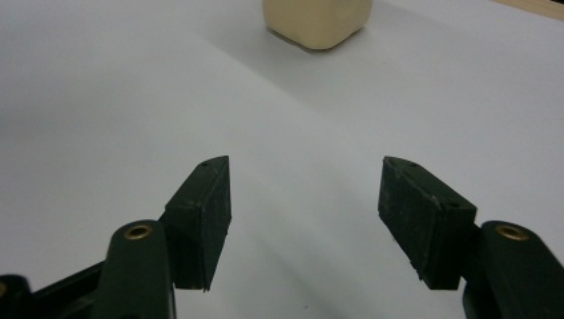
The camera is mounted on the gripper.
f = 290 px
Between pixel x=83, y=114 and pixel x=252, y=226, the greater distance from the camera belongs to pixel x=83, y=114.
Of the pair pixel x=189, y=166 and pixel x=385, y=239, the one farther out is pixel x=189, y=166.
Straight-line distance, pixel x=116, y=153 to pixel x=252, y=226: 0.112m.
The range from the camera to pixel x=451, y=23 is 0.284m.
In the real scene, pixel x=385, y=239 and pixel x=83, y=114 are separated by 0.235m, point to point.
